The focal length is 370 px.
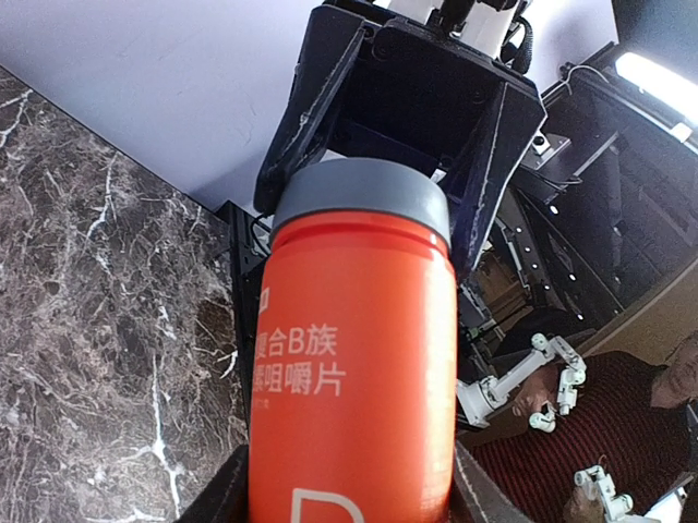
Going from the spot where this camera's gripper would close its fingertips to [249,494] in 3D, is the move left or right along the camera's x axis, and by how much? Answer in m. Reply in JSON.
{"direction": "left", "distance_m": 0.022}

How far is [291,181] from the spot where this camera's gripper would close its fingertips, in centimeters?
7.7

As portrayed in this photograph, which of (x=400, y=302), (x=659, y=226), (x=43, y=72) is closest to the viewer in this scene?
(x=400, y=302)

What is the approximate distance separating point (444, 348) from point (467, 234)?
0.037 m

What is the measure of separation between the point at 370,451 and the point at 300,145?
0.077 m

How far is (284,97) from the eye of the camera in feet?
1.916

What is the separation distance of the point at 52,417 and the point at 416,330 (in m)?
0.294

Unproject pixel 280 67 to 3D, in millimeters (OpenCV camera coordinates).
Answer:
(-95, -317, 545)

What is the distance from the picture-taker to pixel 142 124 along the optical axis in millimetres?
537

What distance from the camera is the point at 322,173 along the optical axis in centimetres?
8.9

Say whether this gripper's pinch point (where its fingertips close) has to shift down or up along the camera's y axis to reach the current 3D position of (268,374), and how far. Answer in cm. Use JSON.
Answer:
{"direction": "up", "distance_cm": 3.1}

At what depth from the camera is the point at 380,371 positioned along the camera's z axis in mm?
69

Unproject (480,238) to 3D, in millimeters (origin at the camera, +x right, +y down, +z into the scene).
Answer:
(40, -7, 101)

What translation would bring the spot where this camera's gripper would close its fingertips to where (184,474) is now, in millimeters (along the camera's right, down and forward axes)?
(-142, 136, 188)

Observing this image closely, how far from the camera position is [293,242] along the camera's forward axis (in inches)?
3.31

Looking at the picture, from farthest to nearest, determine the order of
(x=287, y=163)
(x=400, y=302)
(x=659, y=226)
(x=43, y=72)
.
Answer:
(x=659, y=226) → (x=43, y=72) → (x=287, y=163) → (x=400, y=302)

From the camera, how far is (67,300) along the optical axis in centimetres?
28.7

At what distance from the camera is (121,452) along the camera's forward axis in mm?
245

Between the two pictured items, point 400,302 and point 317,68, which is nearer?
point 400,302

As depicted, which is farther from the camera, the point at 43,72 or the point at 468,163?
the point at 43,72

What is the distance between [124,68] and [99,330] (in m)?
0.418

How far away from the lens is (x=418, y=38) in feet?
0.397

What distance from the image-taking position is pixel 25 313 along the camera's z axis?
0.240 metres

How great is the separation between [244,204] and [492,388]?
850 mm

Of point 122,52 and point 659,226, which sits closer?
point 122,52

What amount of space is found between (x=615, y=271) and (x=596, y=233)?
566mm

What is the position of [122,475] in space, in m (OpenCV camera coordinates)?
(-0.174, 0.171, 0.232)
